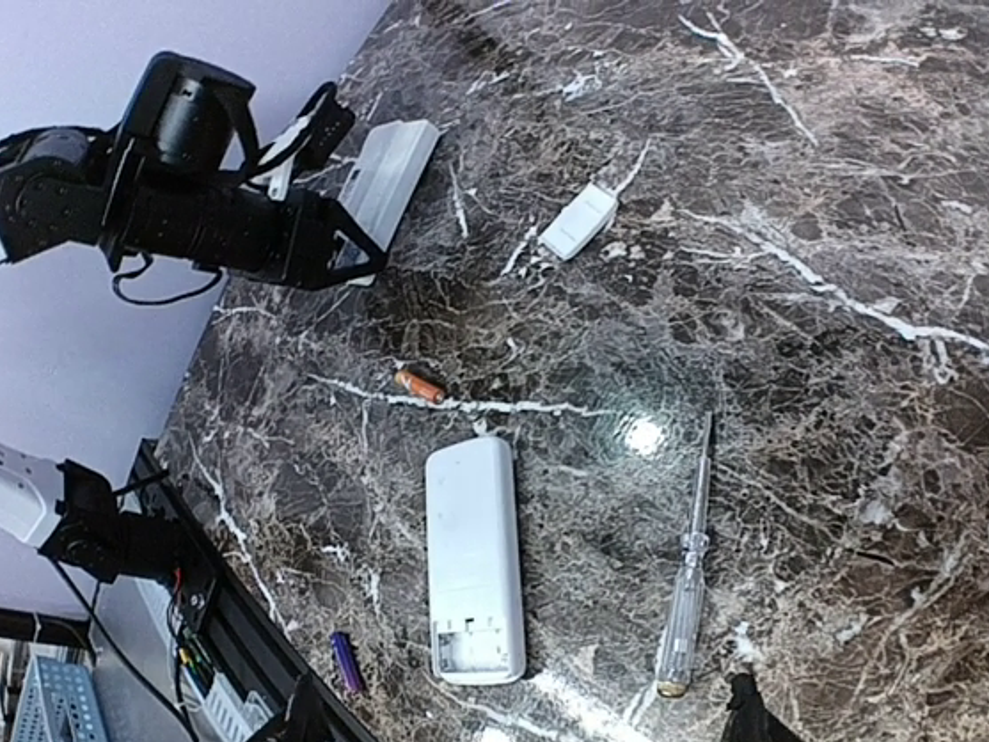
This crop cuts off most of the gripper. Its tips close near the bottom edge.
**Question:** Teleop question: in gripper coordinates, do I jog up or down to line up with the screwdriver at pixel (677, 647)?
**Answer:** down

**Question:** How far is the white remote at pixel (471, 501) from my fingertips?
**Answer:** about 0.233 meters

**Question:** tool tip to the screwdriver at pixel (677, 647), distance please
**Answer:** about 0.176 meters

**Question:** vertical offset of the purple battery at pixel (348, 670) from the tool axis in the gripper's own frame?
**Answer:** down 0.207 meters

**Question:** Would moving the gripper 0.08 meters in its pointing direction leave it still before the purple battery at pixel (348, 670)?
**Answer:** yes

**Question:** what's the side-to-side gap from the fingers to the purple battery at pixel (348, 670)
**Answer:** left 0.108 meters

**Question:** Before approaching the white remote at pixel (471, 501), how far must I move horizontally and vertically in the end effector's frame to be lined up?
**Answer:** left 0.025 meters / down 0.089 meters

